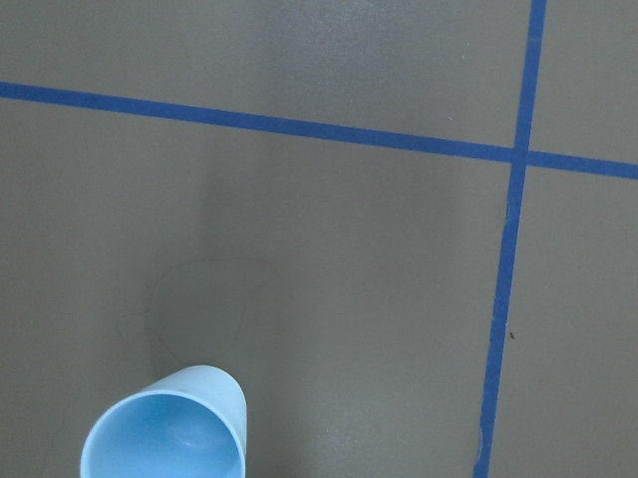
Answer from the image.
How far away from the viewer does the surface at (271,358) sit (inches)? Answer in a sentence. The distance between the lens and the surface at (271,358) is 12.0 inches.
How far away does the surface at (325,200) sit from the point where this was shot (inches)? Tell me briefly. The surface at (325,200) sits 12.0 inches from the camera.
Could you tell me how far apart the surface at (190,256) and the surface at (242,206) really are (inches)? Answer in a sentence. The vector from the surface at (190,256) to the surface at (242,206) has a length of 1.9 inches.
